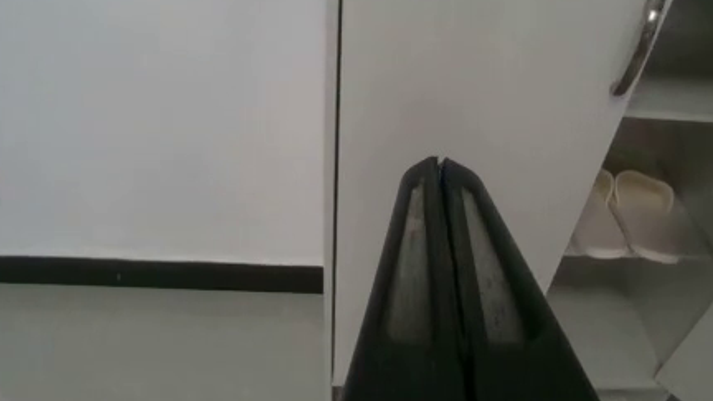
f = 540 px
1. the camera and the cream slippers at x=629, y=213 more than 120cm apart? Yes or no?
No
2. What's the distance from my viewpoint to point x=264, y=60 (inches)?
Maybe 27.9in.
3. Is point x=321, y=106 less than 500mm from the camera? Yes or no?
No
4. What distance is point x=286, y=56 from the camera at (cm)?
Its depth is about 70.4cm.
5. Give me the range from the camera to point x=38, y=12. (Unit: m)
Estimated at 0.678m.
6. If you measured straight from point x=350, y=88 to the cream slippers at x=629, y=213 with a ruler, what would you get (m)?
~0.471m
